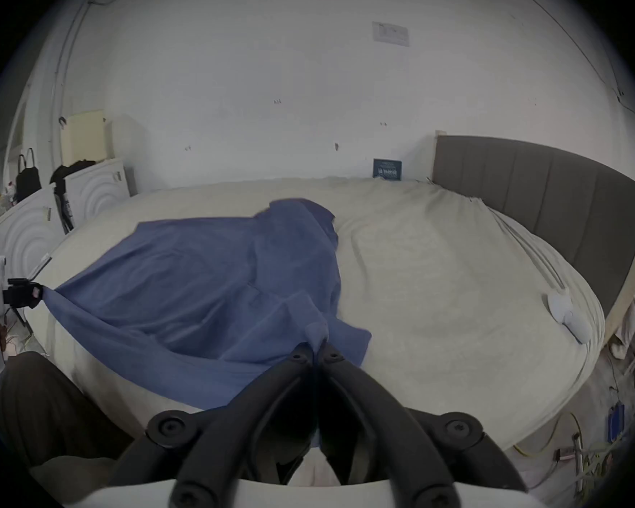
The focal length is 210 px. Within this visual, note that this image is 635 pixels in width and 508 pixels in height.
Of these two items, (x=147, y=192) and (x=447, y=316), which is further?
(x=147, y=192)

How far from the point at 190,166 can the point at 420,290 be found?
1511 millimetres

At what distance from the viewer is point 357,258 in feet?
1.189

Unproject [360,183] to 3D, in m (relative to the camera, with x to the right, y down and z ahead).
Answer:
(0.201, -0.335, 0.922)

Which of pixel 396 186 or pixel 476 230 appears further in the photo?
pixel 396 186

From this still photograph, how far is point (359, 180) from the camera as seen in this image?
3.297 ft

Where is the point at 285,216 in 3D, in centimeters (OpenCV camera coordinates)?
(-6.2, -7.2, 38.3)

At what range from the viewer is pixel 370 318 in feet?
0.800

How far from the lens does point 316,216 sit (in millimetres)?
385

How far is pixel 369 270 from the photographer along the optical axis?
33.0 cm

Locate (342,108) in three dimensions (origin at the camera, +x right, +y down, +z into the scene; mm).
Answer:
(146, -840, 985)

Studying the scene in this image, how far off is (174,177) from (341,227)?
140.8 centimetres

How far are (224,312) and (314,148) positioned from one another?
112.8 centimetres

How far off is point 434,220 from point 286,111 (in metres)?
1.025

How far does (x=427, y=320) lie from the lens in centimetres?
23.3

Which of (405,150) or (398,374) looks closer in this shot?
(398,374)

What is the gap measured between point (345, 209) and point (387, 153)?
81.5 cm

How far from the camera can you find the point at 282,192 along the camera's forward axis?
2.466 feet

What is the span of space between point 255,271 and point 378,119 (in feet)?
3.833

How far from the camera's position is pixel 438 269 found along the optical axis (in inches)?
12.75

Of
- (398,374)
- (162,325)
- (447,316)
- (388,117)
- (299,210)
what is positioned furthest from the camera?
(388,117)

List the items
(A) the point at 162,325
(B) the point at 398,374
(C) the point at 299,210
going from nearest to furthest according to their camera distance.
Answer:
(B) the point at 398,374 < (A) the point at 162,325 < (C) the point at 299,210

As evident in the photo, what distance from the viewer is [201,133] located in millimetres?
1051
